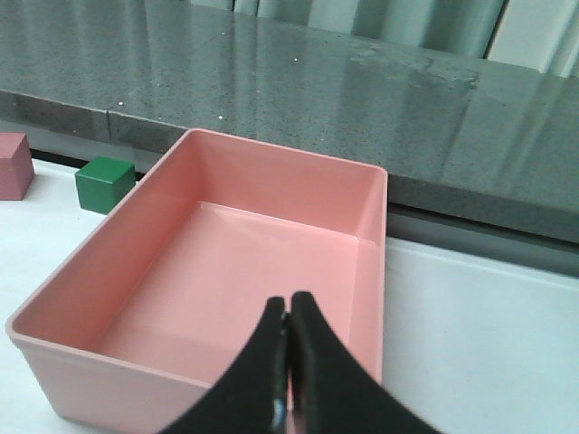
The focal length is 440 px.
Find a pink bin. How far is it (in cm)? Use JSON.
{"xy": [217, 262], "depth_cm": 49.2}
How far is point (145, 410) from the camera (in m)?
0.301
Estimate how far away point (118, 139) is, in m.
0.571
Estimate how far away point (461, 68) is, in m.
0.954
